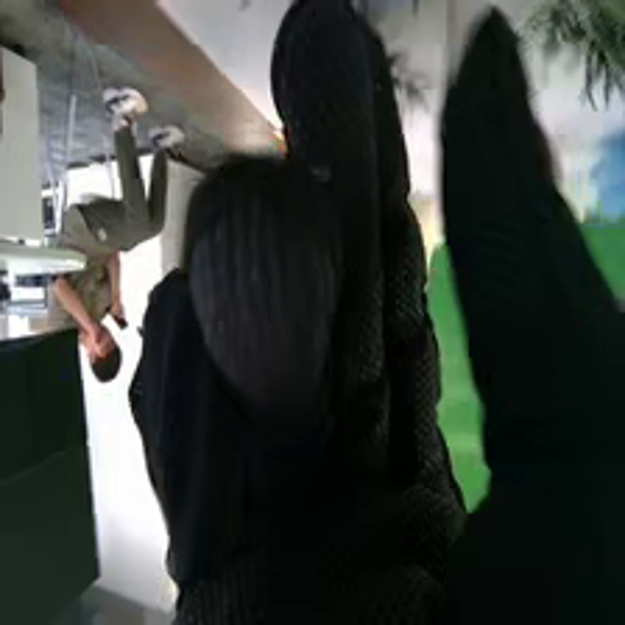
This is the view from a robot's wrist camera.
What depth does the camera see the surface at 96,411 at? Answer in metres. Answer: Close to 2.908 metres.
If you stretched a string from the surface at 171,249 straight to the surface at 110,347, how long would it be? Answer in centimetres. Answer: Close to 76.1 centimetres.
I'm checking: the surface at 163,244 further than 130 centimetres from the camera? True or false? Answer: True
